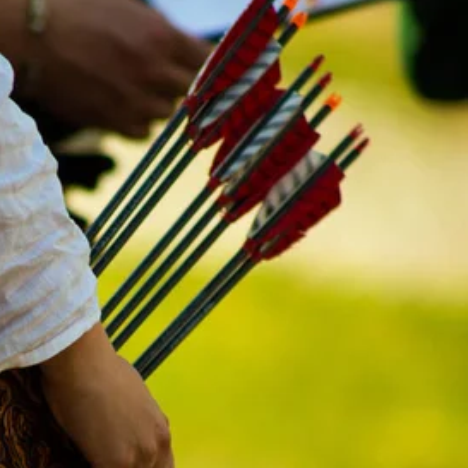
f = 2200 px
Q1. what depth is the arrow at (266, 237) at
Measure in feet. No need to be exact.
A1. 5 ft.

